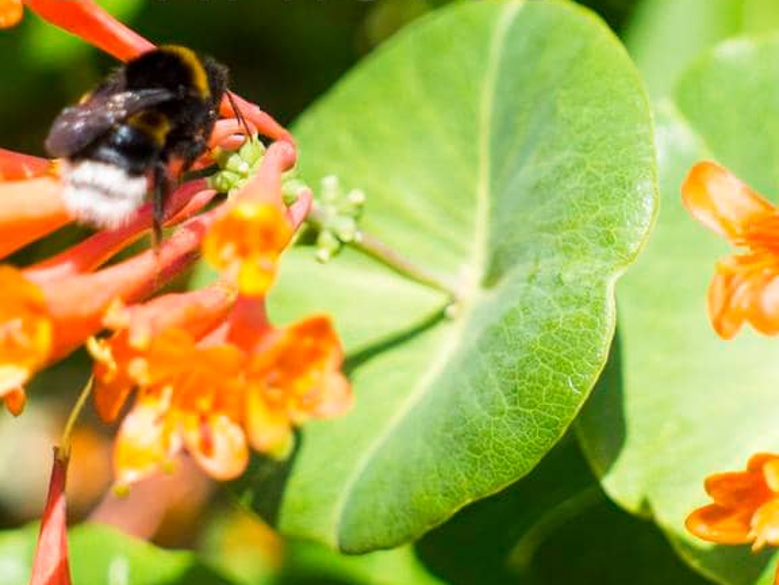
Query: From the camera, how far is the bumblebee at [137, 134]? Give it in m. Format: JSON
Result: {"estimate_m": 0.174}
Query: How far is the spot at pixel [213, 386] from me, looking through this camera? Give it in m. Format: JSON
Result: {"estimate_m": 0.168}
Query: depth from camera for the spot at pixel [250, 234]
Give it in m. Format: JSON
Result: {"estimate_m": 0.165}
Query: need distance the bumblebee at [137, 134] to the spot at pixel [250, 234]
Give it in m. Format: JSON
Result: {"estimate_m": 0.014}
Query: What's the depth to the spot at pixel [643, 438]? Give it in m. Format: JSON
Result: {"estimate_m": 0.191}
